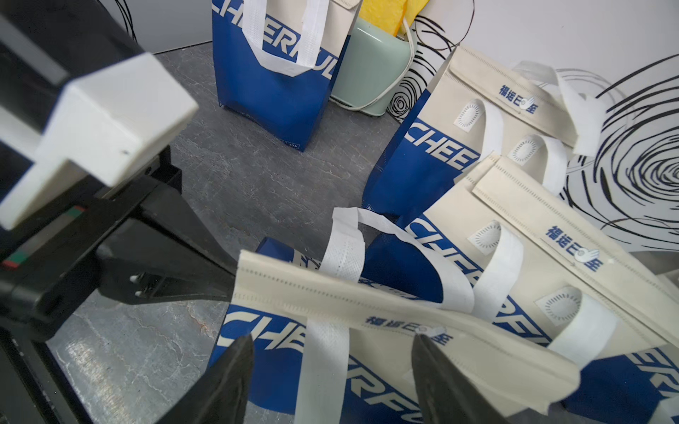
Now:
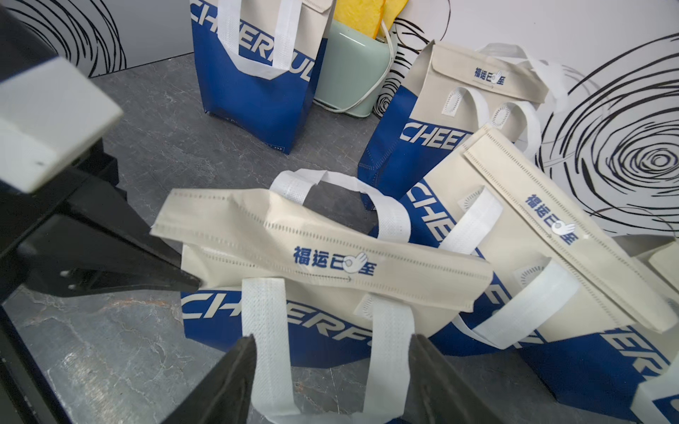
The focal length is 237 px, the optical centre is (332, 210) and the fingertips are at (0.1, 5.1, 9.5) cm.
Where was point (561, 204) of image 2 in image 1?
[584, 233]
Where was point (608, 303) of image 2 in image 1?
[642, 326]
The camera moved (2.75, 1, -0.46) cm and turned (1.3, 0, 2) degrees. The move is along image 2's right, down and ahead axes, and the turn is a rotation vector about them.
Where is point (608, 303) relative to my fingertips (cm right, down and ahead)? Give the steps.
Match in image 1: (642, 326)
Lens distortion: small
With the camera's turn undone = (642, 326) rotated by (-1.3, 0, -2) degrees = (649, 322)
Disparity in x = 649 - 608 = 41 px
Pixels from centre = 649 - 332 = 317 px
Depth = (focal length · move right - pixels from centre · move ahead) / disparity = (237 · 2.75 - 317 · (-0.46)) / 41 = (651.75 - (-145.82)) / 41 = 797.57 / 41 = 19.5 cm
Right of the camera ≈ 22.7 cm
Down from the camera ≈ 7.1 cm
From the fingertips = (right, down, depth) - fingertips = (22.7, 7.1, 19.5) - (0.1, 5.1, 9.5) = (22.6, 2.0, 10.0) cm
Between the fingers? no
